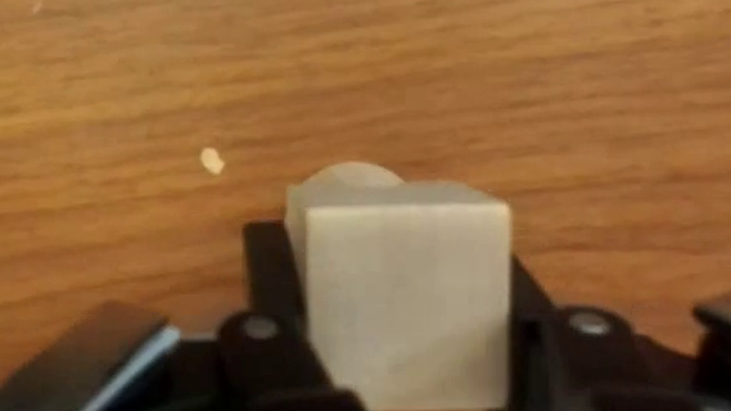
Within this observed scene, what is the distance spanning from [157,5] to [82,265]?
60 mm

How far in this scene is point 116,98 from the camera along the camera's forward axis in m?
0.201

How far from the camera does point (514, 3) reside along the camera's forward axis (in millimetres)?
203

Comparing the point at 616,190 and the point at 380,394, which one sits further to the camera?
the point at 616,190

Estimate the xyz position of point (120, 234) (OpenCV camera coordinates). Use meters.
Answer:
(-0.055, 0.007, 0.205)

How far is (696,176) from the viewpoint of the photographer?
0.693ft

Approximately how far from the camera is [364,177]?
0.183m

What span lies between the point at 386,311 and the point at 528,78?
0.078m

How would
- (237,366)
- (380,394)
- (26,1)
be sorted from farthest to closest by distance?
1. (26,1)
2. (380,394)
3. (237,366)

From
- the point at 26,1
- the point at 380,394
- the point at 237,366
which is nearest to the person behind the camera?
the point at 237,366

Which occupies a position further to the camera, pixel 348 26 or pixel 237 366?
pixel 348 26

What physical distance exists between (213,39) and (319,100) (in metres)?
0.026

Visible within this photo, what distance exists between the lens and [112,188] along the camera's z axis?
0.204 meters

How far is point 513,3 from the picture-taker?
0.203 meters

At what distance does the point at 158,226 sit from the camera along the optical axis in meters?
0.206

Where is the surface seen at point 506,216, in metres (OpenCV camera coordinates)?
(0.021, 0.002, 0.150)

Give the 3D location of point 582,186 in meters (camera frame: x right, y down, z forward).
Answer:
(0.045, -0.004, 0.210)

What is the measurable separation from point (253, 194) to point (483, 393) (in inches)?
2.99

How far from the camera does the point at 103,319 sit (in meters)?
0.127

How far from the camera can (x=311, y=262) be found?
5.78 inches

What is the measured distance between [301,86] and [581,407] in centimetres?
10.9

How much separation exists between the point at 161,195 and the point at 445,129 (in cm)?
6.3

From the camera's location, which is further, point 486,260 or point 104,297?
point 104,297
